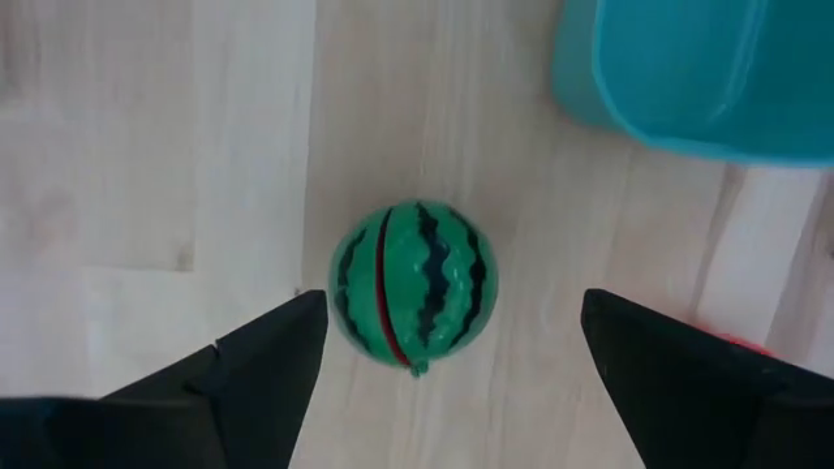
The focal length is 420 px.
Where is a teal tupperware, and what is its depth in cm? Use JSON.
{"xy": [699, 73], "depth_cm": 18.0}
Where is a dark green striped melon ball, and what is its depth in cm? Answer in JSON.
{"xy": [412, 266], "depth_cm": 13.3}
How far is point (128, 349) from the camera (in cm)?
19.1
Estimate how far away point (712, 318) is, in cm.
21.0
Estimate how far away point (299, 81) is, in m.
0.171
